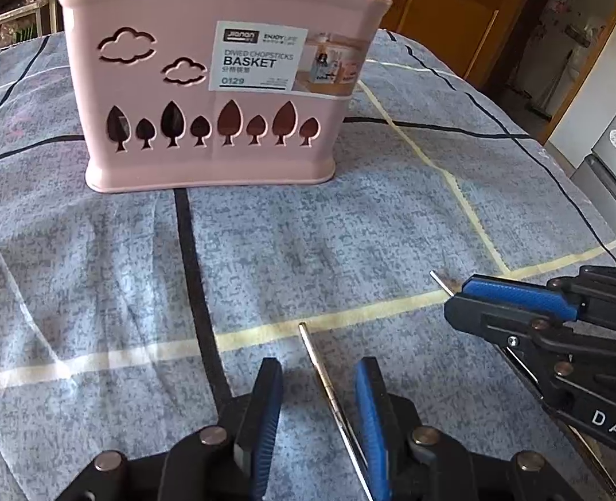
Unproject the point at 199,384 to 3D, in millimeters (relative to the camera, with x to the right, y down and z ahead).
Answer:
(-38, 46, 114)

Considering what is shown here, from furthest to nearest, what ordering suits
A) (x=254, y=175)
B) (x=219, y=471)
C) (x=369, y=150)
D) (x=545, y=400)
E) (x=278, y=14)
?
(x=369, y=150), (x=254, y=175), (x=278, y=14), (x=545, y=400), (x=219, y=471)

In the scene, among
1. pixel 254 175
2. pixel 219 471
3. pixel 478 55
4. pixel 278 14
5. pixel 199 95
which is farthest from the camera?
pixel 478 55

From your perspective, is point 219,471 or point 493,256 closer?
point 219,471

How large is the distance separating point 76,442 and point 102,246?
0.277ft

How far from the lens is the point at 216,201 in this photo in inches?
6.72

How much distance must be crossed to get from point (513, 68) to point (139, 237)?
138.42 inches

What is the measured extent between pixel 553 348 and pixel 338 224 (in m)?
0.12

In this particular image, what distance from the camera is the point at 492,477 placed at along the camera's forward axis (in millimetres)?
57

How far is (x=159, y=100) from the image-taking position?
0.14 m

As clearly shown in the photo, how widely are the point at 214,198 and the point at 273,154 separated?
3.9 centimetres

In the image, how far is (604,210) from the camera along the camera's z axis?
2.250 ft

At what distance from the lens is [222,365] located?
0.12 metres

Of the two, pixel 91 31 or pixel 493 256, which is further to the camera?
pixel 493 256

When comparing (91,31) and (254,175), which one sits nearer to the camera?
(91,31)

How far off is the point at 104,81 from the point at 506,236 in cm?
24.2

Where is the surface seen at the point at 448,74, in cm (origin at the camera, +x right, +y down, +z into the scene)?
(19.2, -24.8, 41.9)

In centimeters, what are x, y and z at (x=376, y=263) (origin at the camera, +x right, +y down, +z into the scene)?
(3.3, 0.6, 16.8)

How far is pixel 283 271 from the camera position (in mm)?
152

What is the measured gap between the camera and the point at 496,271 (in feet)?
0.60

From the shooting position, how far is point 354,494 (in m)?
0.10

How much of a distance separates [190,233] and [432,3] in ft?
5.01

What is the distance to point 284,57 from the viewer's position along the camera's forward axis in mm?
138
